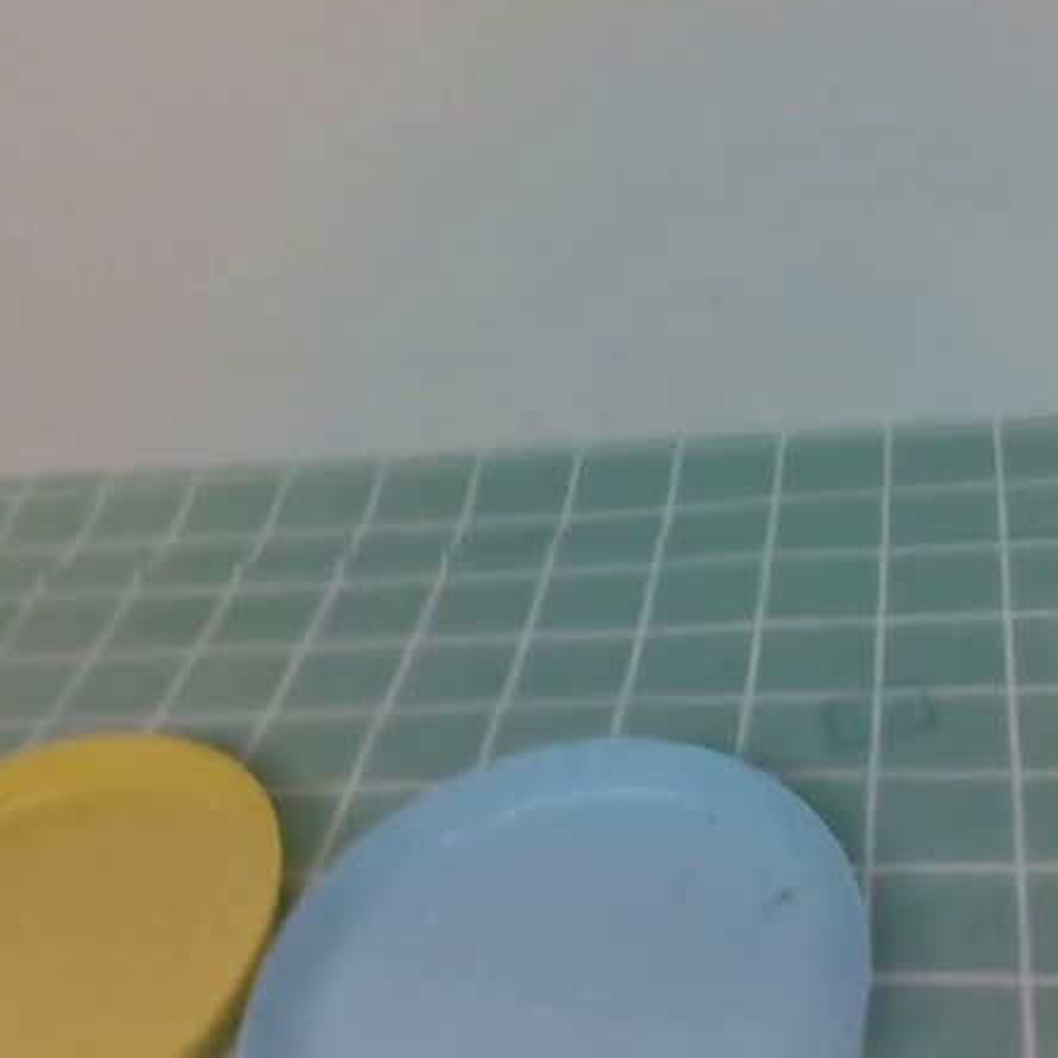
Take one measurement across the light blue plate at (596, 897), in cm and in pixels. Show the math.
True size ≈ 18.4 cm
Edge pixels: (306, 898), (861, 898)
Size in pixels = 861 - 306 = 555 px
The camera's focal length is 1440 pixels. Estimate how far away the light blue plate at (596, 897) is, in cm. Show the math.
Distance = focal length · true size / size in pixels = 1440 · 18.4 / 555 = 47.7 cm
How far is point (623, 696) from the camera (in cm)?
54.8
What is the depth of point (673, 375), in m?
0.64
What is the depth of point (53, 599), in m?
0.66
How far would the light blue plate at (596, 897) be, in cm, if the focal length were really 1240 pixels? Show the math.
Distance = focal length · true size / size in pixels = 1240 · 18.4 / 555 = 41.1 cm
